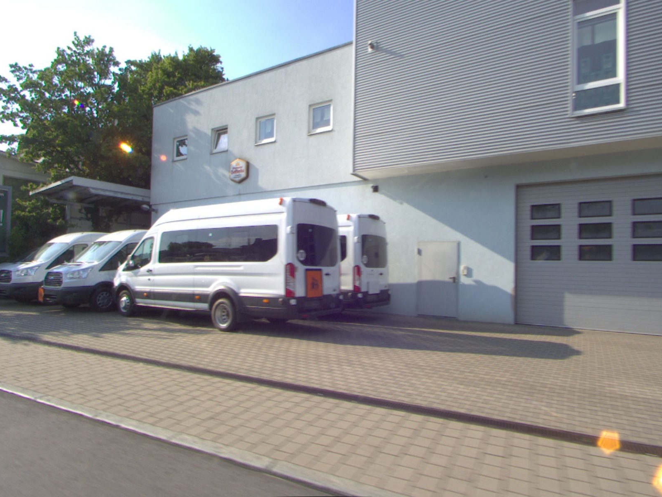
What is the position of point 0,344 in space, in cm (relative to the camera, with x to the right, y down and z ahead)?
(-577, 162, 691)

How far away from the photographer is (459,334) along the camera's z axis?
351 inches

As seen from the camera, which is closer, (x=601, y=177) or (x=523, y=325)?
(x=601, y=177)

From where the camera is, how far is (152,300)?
9957mm

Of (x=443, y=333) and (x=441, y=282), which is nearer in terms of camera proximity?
(x=443, y=333)

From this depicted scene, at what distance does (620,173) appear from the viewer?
31.1 feet

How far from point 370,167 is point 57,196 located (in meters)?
14.7

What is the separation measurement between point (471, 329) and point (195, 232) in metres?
6.81

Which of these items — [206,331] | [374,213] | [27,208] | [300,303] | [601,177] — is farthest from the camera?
[27,208]

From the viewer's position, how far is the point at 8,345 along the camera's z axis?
269 inches

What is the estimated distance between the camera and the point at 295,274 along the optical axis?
7.86 metres

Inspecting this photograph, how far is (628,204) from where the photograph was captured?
9583mm

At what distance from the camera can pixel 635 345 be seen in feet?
26.6

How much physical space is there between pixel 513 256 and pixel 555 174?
7.03 feet

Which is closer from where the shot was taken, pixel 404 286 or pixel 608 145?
pixel 608 145

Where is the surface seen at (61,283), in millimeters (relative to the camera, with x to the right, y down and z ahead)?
(-7484, 940, 11056)

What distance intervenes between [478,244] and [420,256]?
1605 mm

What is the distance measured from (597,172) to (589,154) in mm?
462

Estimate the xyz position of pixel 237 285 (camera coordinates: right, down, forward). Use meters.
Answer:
(-1.96, 0.74, 8.46)

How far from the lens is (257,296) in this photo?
8117 millimetres

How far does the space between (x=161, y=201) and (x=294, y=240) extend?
41.5 ft

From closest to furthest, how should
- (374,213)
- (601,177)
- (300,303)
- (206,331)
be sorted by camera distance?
(300,303) < (206,331) < (601,177) < (374,213)

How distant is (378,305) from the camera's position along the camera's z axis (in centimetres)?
1046
